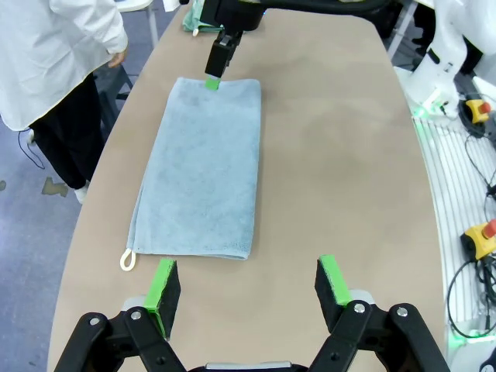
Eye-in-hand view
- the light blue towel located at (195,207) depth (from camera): 0.41 meters
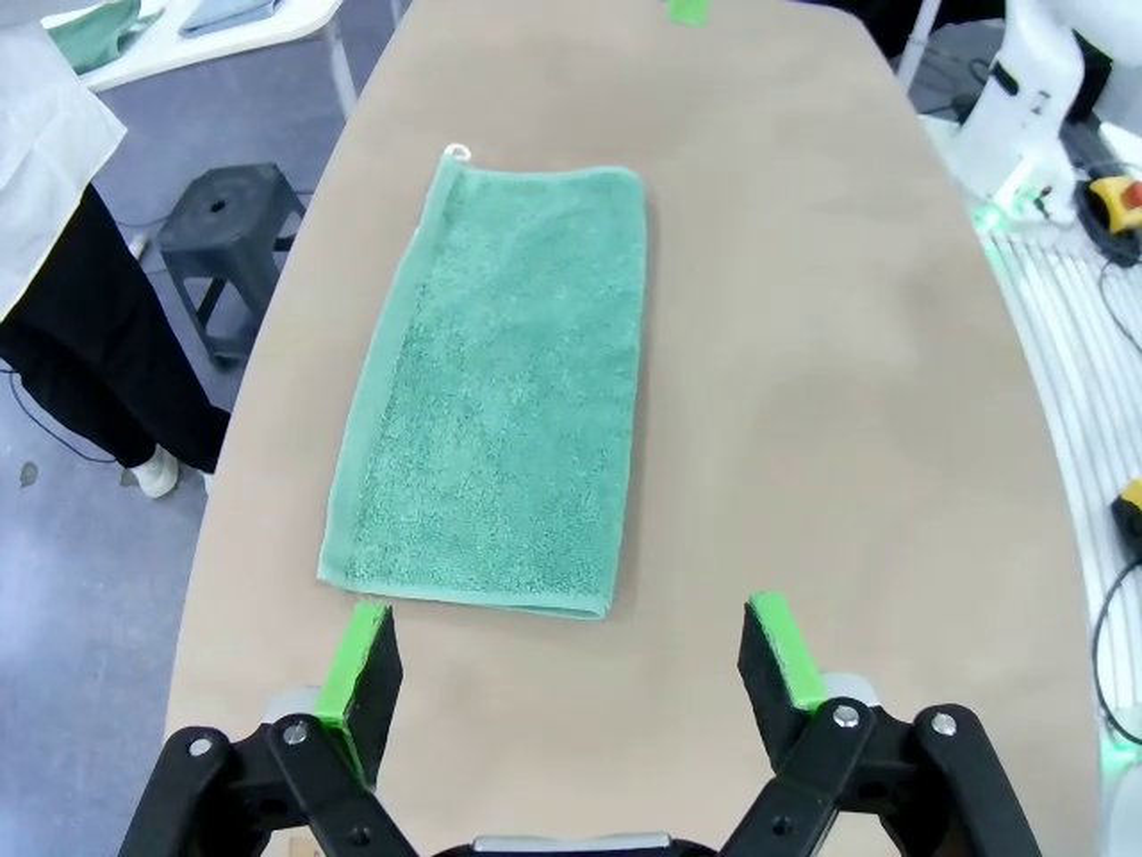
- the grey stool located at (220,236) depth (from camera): 1.15 meters
